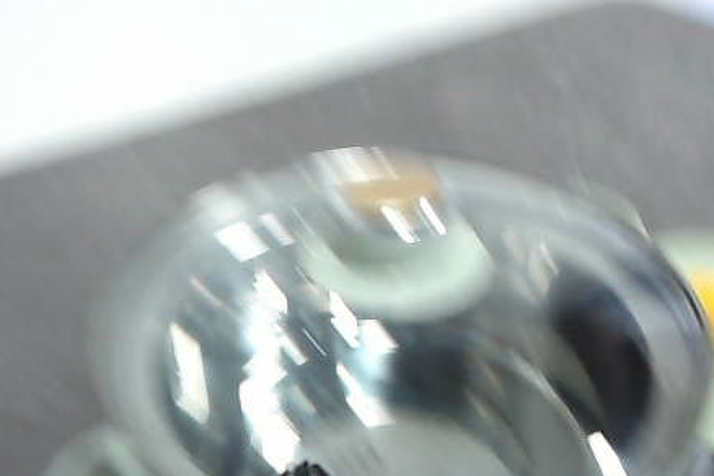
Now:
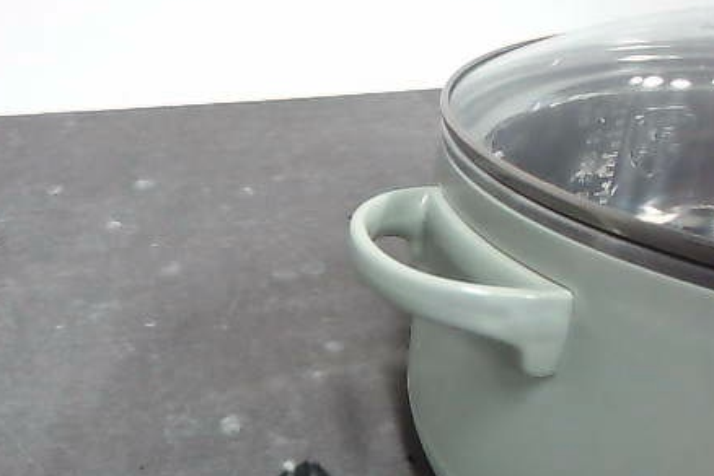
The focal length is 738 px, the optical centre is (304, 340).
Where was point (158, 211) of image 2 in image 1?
out of view
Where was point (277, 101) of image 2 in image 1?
out of view
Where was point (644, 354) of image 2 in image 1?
out of view
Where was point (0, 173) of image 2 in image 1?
out of view
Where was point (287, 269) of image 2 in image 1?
[32, 402]
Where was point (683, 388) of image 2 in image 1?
out of view
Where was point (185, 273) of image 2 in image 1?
out of view
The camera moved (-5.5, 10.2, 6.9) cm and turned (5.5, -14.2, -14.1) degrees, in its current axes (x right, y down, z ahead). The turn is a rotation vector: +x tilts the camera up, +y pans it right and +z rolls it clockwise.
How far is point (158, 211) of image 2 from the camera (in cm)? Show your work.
Same point in image 1: out of view, so can't triangulate
Depth by eye ≈ 52.2 cm
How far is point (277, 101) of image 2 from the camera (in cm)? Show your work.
Same point in image 1: out of view, so can't triangulate
Depth by eye ≈ 72.8 cm
